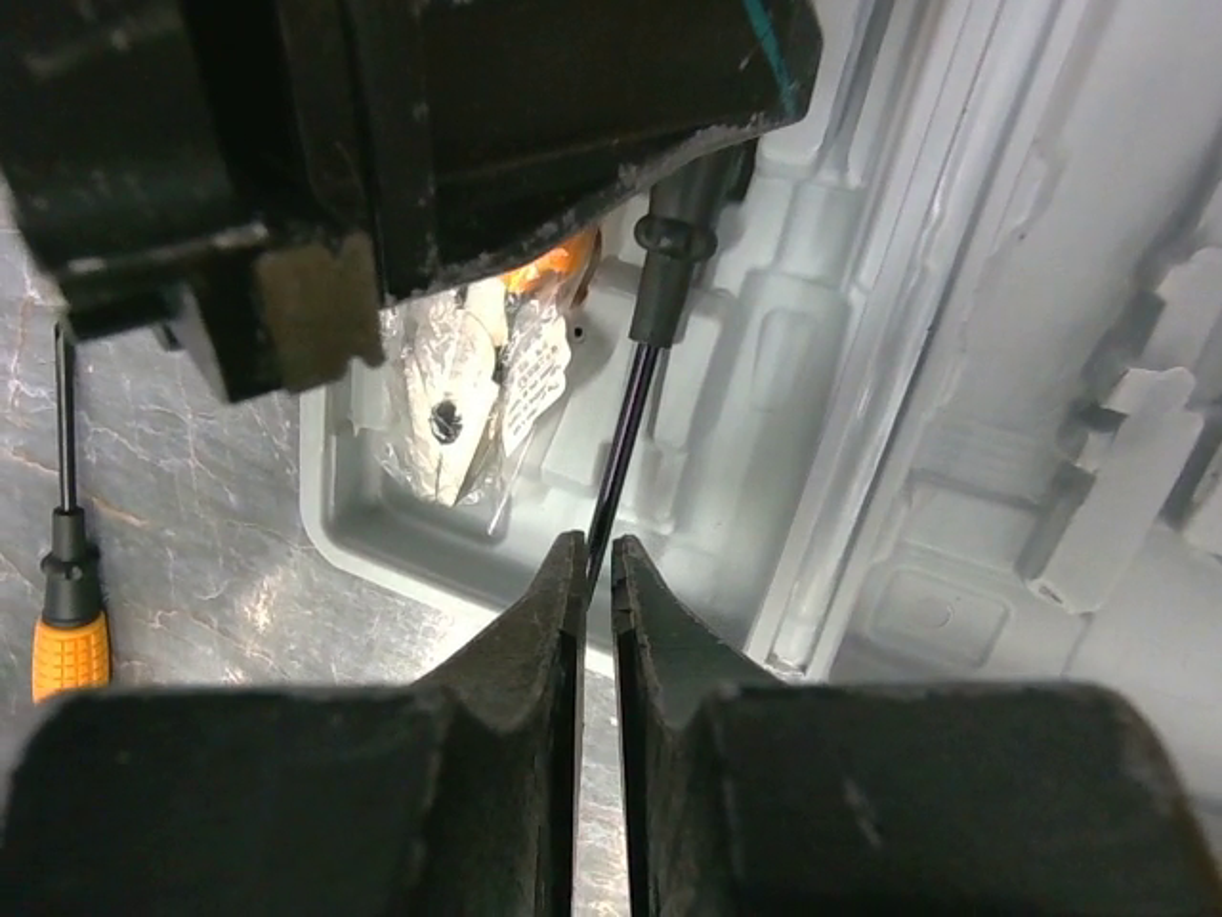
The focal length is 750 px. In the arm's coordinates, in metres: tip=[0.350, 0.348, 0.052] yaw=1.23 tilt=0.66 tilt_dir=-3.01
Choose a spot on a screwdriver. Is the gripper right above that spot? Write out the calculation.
Screwdriver: at (69, 631)
Spot straight below the gripper: (633, 505)
Offset right in the picture ≈ -0.202 m
Offset up in the picture ≈ -0.071 m
Picture right, in the arm's axes = (cos(yaw), sin(yaw)) = (cos(1.23), sin(1.23)) = (0.334, 0.942)
Picture up, in the arm's axes = (-sin(yaw), cos(yaw)) = (-0.942, 0.334)
Move = offset right * picture right + offset up * picture up = -0.202 * (0.334, 0.942) + (-0.071) * (-0.942, 0.334) = (-0.001, -0.214) m
Goal = tip + move = (0.350, 0.348) + (-0.001, -0.214) = (0.349, 0.134) m
Length of the move = sqrt((-0.001)^2 + (-0.214)^2) = 0.214 m
Lined up (within 0.02 m)? 0.214 >= 0.02, so no
